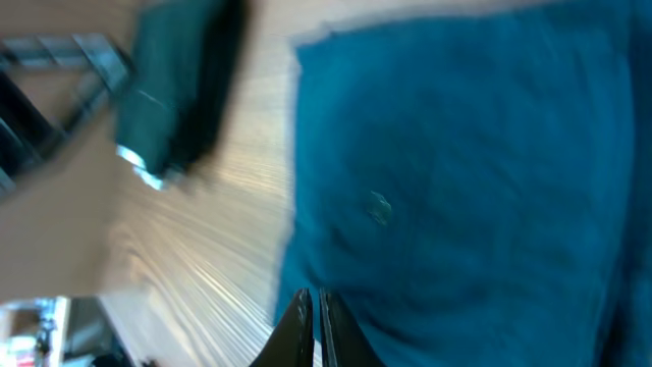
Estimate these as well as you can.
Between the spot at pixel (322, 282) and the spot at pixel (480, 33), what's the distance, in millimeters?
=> 202 mm.
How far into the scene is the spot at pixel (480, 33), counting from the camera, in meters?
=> 0.191 m.
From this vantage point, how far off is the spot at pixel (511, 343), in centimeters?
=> 17.8 cm.
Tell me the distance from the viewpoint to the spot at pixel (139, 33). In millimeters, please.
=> 552 mm.
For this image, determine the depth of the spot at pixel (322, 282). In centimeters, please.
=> 26.0 cm.
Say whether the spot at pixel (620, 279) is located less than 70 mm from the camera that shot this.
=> Nope.
